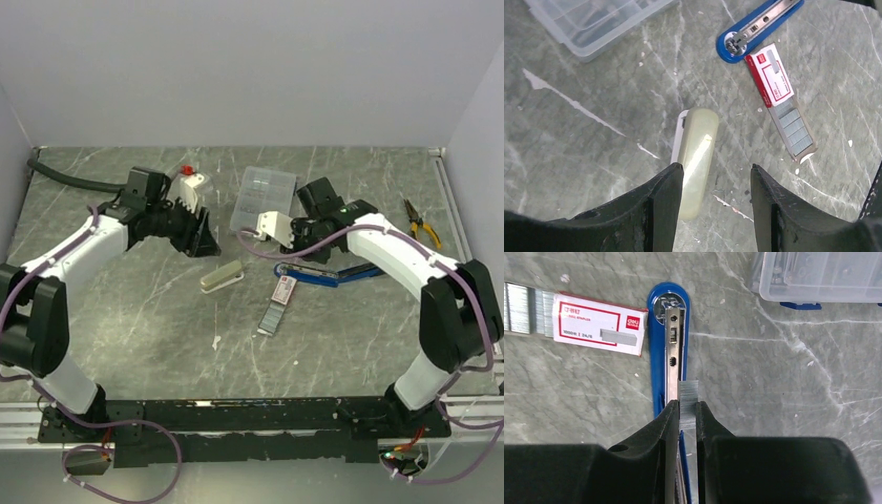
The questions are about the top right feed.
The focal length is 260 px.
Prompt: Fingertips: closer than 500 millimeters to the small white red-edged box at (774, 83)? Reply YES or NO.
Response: YES

